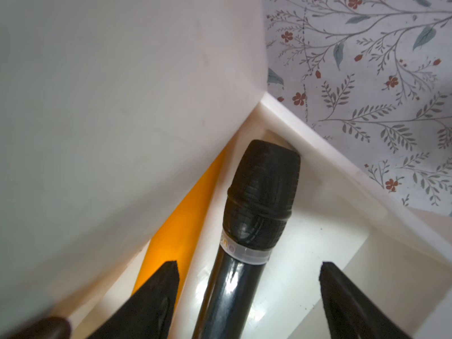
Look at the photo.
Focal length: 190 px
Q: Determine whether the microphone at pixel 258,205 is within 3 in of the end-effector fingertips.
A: Yep.
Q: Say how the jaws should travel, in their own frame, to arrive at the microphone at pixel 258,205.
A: 0.2 in to the right, 0.8 in up and 1.0 in forward.
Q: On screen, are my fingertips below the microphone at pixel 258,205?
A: Yep.
